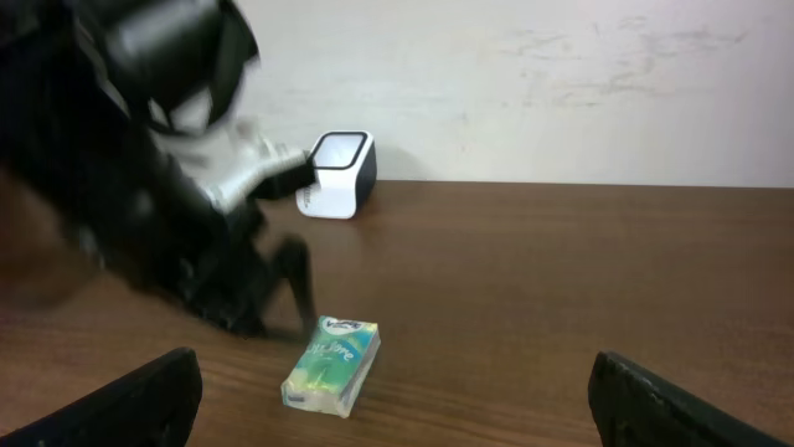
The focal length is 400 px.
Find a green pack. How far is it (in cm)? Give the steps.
Pixel: (320, 386)
Edge pixels: (310, 410), (350, 320)
Apparent size = √((350 - 310)² + (410 - 320)²) = 98 px
True size ≈ 7.1 cm
Depth = focal length · true size / apparent size = 400 · 7.1 / 98 = 29.0 cm
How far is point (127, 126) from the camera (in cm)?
18.6
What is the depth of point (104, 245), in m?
0.195
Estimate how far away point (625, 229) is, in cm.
46.9
